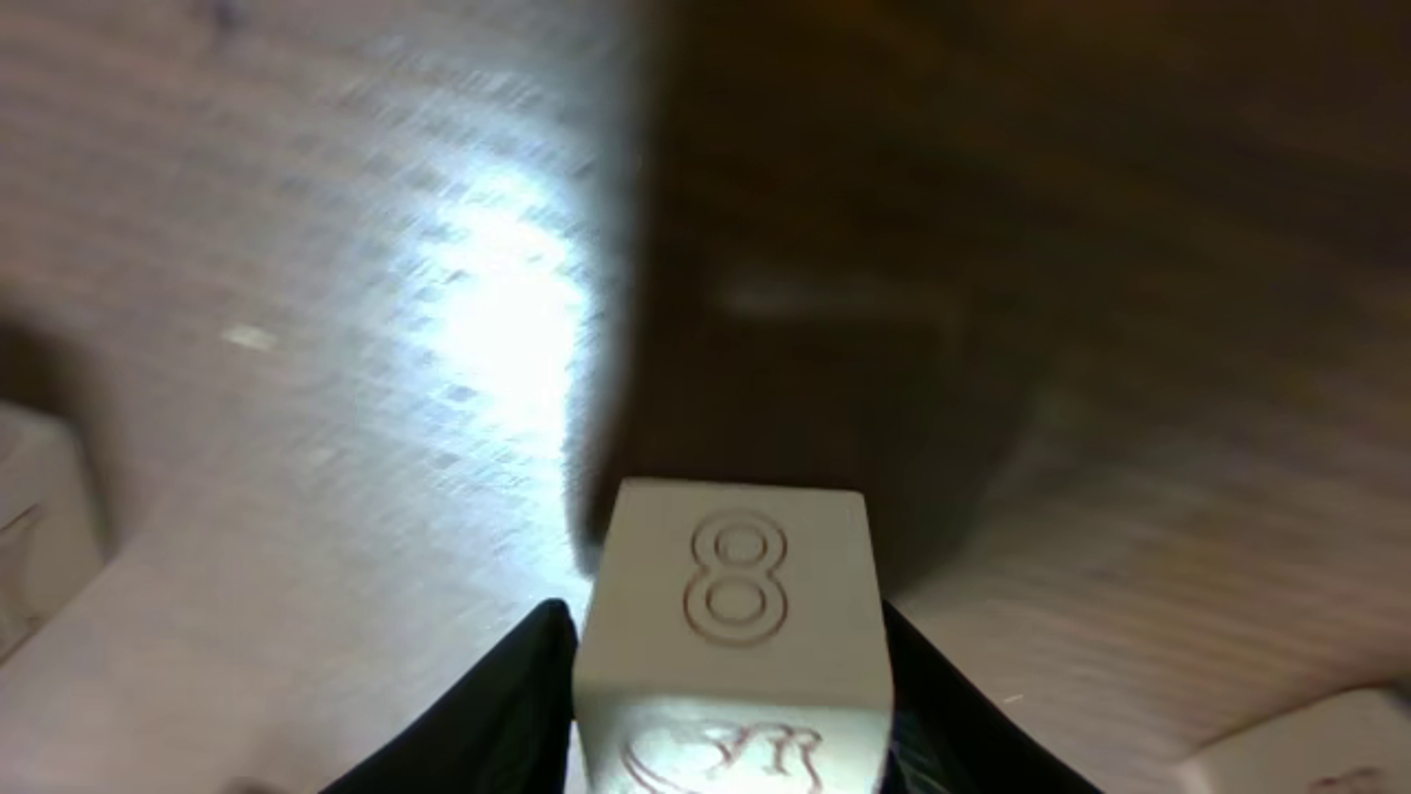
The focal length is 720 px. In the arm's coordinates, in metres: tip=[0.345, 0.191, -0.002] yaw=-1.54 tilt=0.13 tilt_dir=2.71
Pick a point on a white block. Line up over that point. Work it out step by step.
White block: at (733, 671)
Where the gripper would land: (701, 606)
Offset right in the picture: about 0.005 m
Offset up in the picture: about 0.020 m (measured in the arm's xy plane; from this camera angle, the point appears below the landing spot)
Picture right, in the arm's axes = (cos(yaw), sin(yaw)) = (cos(-1.54), sin(-1.54)) = (0.031, -1.000)
Picture up, in the arm's axes = (-sin(yaw), cos(yaw)) = (1.000, 0.031)
Move = offset right * picture right + offset up * picture up = 0.005 * (0.031, -1.000) + 0.020 * (1.000, 0.031) = (0.020, -0.004) m
New position = tip + move = (0.345, 0.191) + (0.020, -0.004) = (0.365, 0.187) m
Length of the move = sqrt(0.020^2 + (-0.004)^2) = 0.02040 m
Lined up before moving (within 0.02 m)? 0.02040 >= 0.02, so no
